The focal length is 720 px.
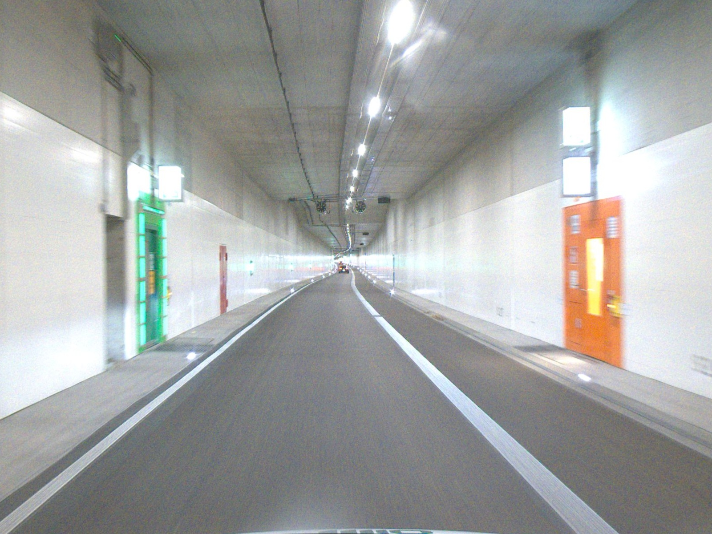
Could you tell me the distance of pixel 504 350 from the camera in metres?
13.5

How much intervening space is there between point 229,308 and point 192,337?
7.93 metres

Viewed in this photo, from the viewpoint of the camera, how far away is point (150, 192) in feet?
41.3

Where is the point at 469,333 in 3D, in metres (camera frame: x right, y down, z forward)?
(2.70, 1.51, 17.21)

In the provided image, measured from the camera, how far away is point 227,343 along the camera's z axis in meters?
14.2

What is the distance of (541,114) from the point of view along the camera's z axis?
14.7 m

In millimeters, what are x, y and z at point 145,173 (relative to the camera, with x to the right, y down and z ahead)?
(-3628, -1536, 12264)

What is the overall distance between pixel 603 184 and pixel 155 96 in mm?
7939

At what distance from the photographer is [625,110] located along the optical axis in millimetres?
10720

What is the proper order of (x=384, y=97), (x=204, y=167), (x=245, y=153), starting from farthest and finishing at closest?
(x=245, y=153)
(x=204, y=167)
(x=384, y=97)

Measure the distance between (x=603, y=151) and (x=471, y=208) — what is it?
10324mm

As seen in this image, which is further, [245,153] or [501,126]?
[245,153]

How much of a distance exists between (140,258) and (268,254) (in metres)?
24.7

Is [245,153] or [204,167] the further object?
[245,153]

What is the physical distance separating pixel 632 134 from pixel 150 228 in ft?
26.2

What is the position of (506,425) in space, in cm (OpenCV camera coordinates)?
(148, 149, 714)

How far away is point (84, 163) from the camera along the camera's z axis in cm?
912

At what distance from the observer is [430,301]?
99.0ft

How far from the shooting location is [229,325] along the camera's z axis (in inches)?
708

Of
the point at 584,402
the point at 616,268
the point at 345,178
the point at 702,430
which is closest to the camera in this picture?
the point at 702,430

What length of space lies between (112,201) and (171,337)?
15.0ft

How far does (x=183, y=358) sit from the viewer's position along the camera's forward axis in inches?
463

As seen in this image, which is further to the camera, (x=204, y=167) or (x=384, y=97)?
(x=204, y=167)
